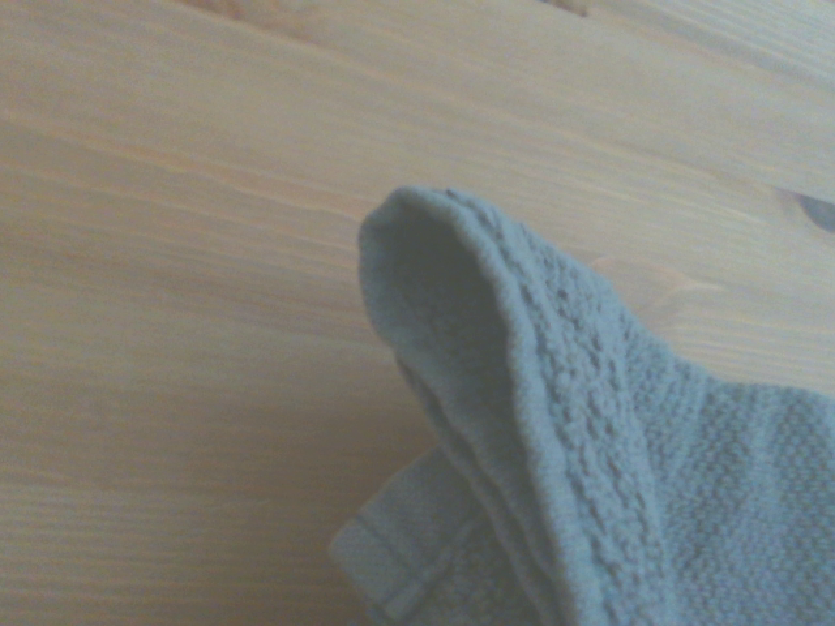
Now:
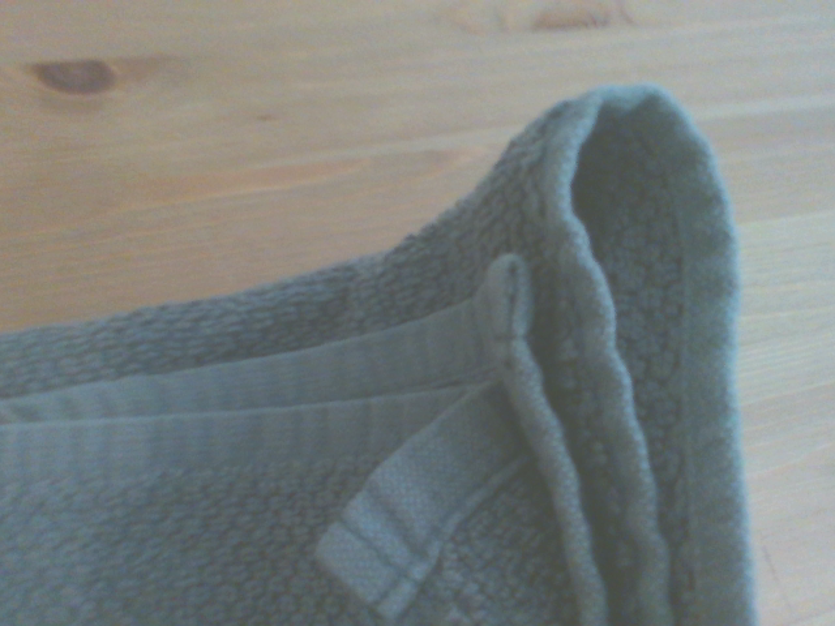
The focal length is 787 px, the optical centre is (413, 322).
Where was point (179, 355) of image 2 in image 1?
out of view
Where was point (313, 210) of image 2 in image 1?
out of view
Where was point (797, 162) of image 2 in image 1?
out of view
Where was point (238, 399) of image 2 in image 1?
out of view
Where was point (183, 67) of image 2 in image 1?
out of view
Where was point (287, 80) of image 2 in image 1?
out of view
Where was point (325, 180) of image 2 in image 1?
out of view
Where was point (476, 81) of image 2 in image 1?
out of view
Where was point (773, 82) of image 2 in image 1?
out of view
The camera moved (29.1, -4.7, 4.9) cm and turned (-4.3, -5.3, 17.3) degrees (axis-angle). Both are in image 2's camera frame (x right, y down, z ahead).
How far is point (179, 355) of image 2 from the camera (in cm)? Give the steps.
Match in image 1: out of view, so can't triangulate
Depth by eye ≈ 22.4 cm
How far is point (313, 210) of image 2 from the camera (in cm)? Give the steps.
Match in image 1: out of view, so can't triangulate
Depth by eye ≈ 27.1 cm
